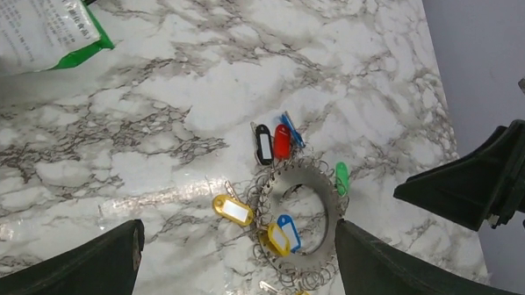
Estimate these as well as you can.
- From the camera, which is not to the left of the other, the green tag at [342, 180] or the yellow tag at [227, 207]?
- the green tag
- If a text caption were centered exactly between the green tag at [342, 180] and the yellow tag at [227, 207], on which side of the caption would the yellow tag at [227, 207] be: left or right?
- left
